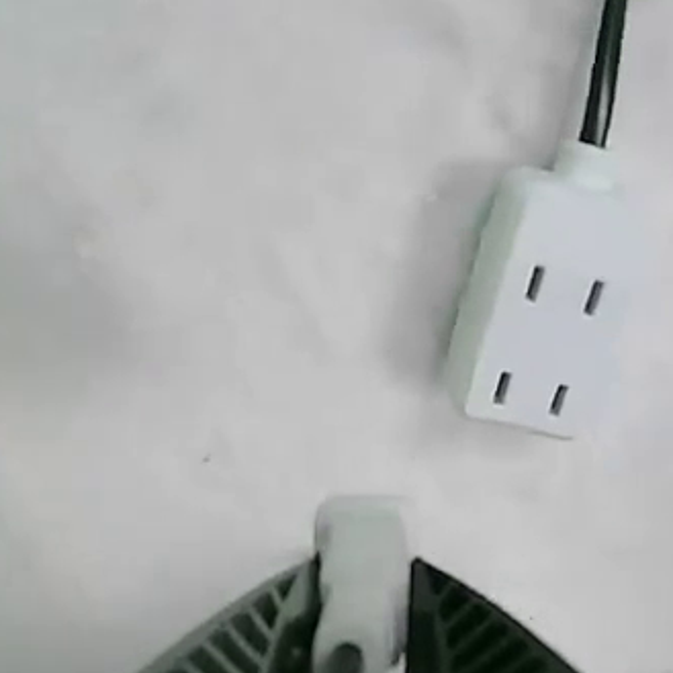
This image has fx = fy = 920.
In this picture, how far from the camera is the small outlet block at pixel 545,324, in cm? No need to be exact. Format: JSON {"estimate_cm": 18}
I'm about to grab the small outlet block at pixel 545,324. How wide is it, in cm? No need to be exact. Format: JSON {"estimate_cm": 3}
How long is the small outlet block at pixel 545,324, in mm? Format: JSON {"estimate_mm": 56}
